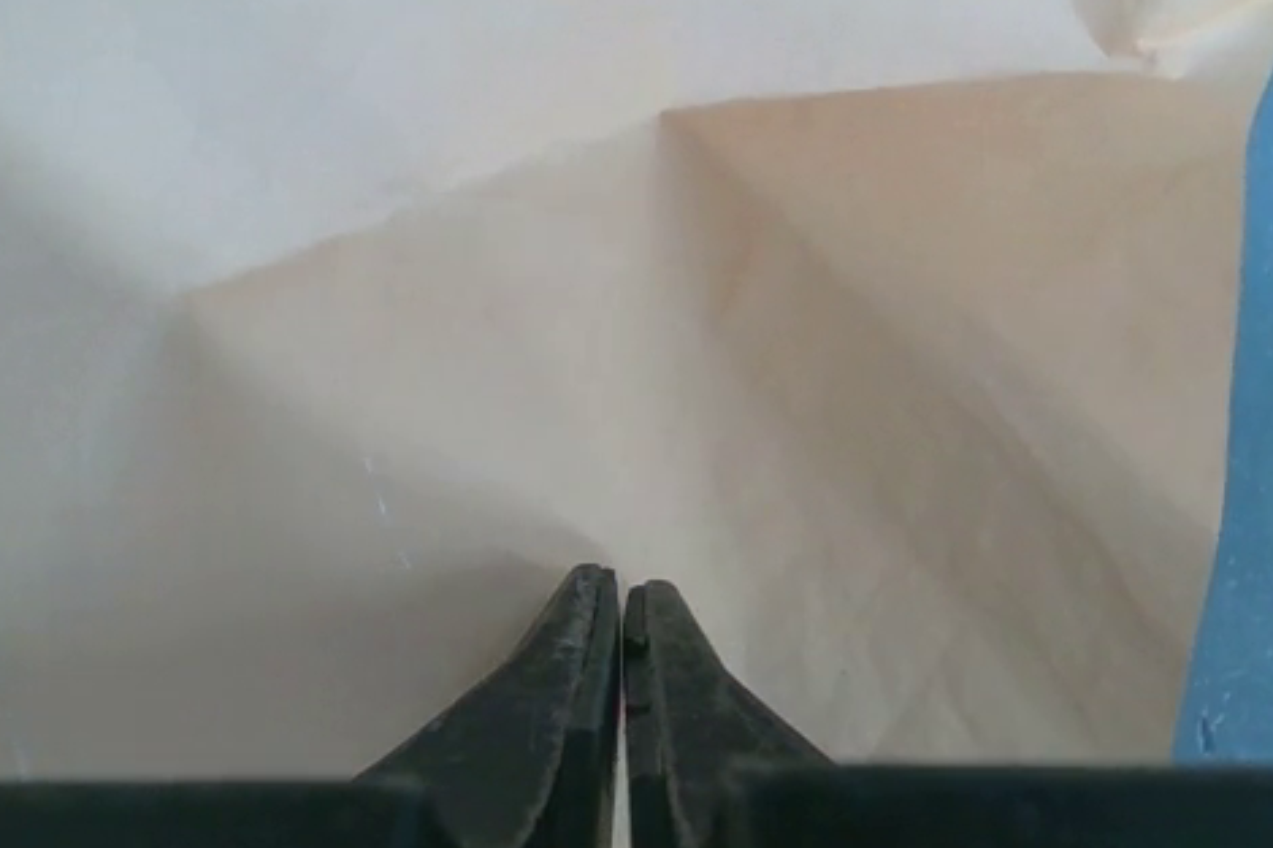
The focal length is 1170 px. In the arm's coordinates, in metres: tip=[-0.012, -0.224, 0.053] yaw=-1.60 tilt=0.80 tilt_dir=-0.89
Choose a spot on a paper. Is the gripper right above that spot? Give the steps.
Paper: at (239, 220)
Going straight down, the gripper lands at: (493, 510)
Error right in the picture ≈ -0.030 m
Error up in the picture ≈ 0.045 m
Picture right, in the arm's axes = (cos(yaw), sin(yaw)) = (cos(-1.60), sin(-1.60)) = (-0.029, -1.000)
Picture up, in the arm's axes = (-sin(yaw), cos(yaw)) = (1.000, -0.029)
Move = error right × picture right + error up × picture up = -0.030 × (-0.029, -1.000) + 0.045 × (1.000, -0.029) = (0.046, 0.029) m
New position = tip + move = (-0.012, -0.224) + (0.046, 0.029) = (0.034, -0.195) m
Length of the move = √(0.046² + 0.029²) = 0.054 m
Lined up (within 0.02 m)? 0.054 ≥ 0.02, so no
